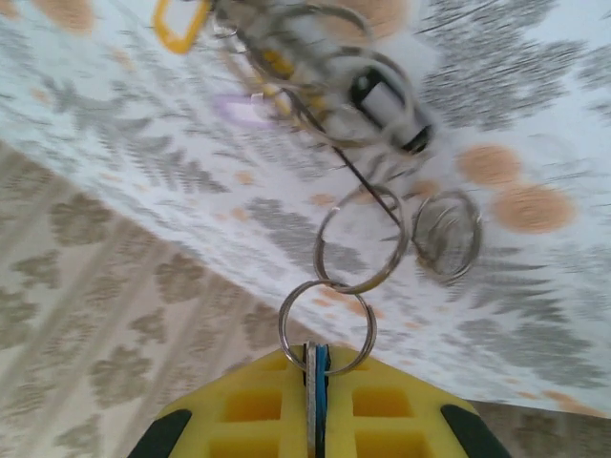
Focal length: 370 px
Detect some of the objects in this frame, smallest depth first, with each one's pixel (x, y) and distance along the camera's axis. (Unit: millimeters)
- yellow plastic key tag: [177, 23]; 190 mm
- purple plastic key tag: [244, 111]; 226 mm

